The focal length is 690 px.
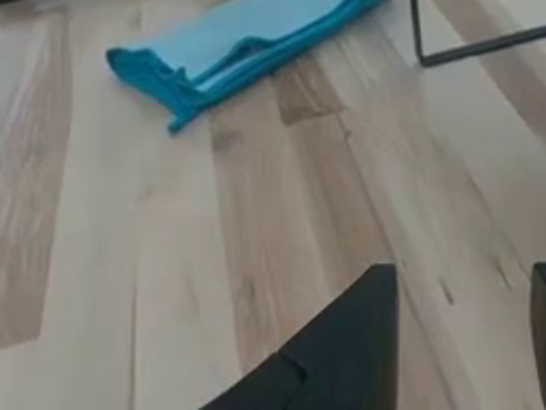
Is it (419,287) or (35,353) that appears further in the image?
(35,353)

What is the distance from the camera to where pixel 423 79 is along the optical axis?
0.42 metres

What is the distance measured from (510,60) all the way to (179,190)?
21.8cm

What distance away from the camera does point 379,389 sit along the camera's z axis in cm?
7.7

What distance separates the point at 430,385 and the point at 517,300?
0.06 metres

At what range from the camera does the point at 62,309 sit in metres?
0.35

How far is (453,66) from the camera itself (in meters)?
0.43

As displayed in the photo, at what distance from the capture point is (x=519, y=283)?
29.2cm

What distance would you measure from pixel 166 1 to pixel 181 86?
17.1 cm

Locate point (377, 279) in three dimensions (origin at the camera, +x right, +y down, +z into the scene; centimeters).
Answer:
(1.5, 1.1, 9.8)

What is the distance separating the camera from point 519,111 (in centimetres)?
37.9

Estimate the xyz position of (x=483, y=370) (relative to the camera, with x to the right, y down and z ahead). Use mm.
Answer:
(83, 66, 266)

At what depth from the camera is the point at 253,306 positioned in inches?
12.61

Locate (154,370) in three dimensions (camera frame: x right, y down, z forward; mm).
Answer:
(-48, 69, 307)

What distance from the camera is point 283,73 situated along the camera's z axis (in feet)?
1.52

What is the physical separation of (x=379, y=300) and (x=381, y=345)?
11 millimetres

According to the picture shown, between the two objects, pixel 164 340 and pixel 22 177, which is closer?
pixel 164 340

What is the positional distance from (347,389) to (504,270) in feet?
0.83

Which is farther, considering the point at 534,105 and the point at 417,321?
the point at 534,105

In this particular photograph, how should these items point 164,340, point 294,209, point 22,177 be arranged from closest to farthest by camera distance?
point 164,340 → point 294,209 → point 22,177

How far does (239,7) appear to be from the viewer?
0.51 m

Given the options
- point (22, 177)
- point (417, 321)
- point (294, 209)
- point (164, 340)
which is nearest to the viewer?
point (417, 321)

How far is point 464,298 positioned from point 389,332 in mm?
220
